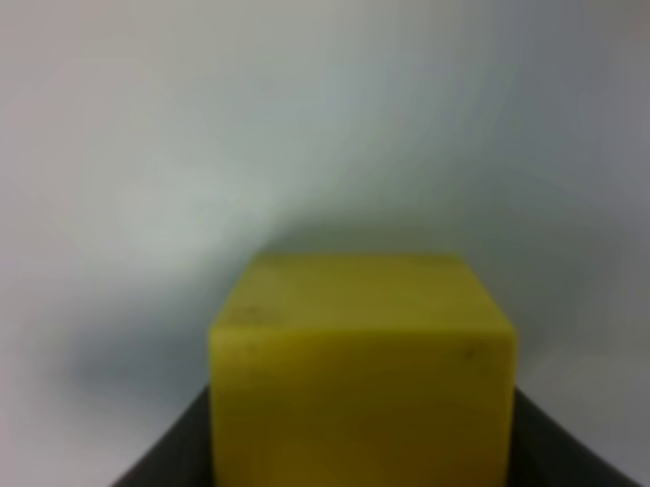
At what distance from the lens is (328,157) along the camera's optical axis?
0.116 m

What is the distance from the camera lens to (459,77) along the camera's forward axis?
0.112 metres

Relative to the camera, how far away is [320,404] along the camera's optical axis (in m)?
0.088

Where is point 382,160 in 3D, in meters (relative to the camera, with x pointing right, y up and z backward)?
(0.011, 0.016, -0.116)

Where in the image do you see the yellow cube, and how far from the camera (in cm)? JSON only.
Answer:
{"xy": [361, 365], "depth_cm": 8.6}

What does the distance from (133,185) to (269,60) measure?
3.5 cm

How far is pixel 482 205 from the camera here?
0.117m

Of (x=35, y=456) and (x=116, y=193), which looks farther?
(x=116, y=193)

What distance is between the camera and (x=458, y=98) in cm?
11.3

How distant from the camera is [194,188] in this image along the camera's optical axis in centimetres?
11.7

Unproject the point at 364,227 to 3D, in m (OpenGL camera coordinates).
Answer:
(0.008, 0.004, -0.120)

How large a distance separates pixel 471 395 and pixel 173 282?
2.45 inches

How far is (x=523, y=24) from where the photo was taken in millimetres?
110

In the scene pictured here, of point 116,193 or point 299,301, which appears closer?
point 299,301

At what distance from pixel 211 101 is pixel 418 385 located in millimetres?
63

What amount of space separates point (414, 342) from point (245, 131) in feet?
0.173

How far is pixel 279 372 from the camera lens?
0.286ft
